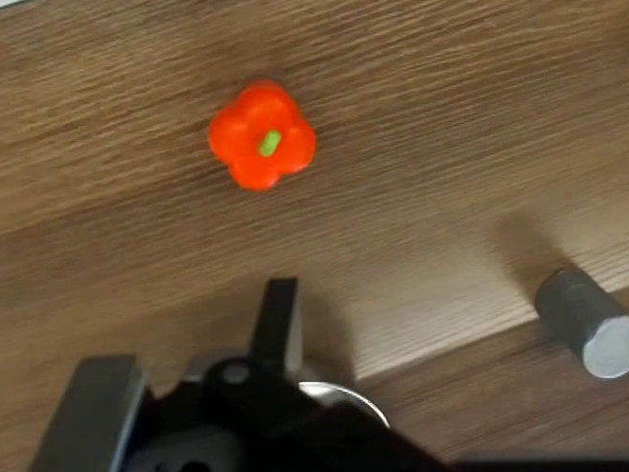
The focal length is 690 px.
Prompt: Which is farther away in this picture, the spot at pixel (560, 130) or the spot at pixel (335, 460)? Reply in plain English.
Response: The spot at pixel (560, 130) is further away.

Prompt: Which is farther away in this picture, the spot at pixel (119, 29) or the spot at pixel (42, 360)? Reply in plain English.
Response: The spot at pixel (42, 360) is further away.

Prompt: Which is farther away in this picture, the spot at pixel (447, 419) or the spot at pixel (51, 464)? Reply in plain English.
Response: The spot at pixel (447, 419) is further away.

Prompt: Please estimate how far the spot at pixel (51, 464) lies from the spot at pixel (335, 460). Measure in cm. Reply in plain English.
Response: Just about 3.8 cm.

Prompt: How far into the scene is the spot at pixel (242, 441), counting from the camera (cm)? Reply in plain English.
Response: Roughly 10.7 cm from the viewpoint.

